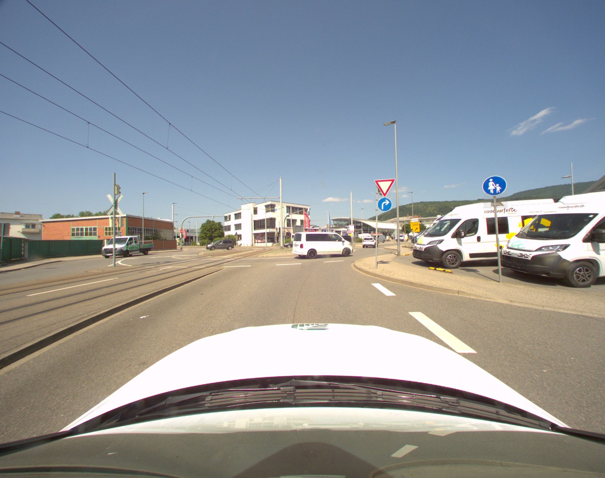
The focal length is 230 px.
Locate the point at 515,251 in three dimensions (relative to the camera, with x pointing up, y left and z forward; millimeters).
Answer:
(-429, -6634, 7181)

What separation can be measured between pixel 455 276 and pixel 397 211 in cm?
820

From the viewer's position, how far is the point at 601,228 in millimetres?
6095

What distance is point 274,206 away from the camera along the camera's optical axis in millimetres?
58410

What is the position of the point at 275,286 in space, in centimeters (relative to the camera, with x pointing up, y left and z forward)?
(-156, 102, 738)

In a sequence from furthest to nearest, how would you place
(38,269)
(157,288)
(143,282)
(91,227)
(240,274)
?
(91,227) → (38,269) → (240,274) → (143,282) → (157,288)

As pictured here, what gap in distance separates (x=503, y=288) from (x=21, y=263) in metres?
31.2

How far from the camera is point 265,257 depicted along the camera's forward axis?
65.5 ft

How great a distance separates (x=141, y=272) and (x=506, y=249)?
15.2 metres

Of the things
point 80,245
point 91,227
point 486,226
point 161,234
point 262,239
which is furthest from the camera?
point 262,239

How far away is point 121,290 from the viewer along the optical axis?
22.2 ft

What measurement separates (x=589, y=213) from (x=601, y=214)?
20 cm

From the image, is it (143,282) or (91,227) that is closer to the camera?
(143,282)

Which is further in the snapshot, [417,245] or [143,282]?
[417,245]

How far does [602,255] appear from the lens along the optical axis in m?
6.14

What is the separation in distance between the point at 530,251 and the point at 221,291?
9351mm

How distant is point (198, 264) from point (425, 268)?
12.9 m

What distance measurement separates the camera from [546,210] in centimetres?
763

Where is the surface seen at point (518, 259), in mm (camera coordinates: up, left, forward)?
(-693, -6780, 7257)

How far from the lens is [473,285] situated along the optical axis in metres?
6.53

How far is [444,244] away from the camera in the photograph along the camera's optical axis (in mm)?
9167

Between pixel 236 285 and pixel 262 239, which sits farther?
pixel 262 239

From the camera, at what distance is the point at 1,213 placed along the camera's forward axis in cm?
5917
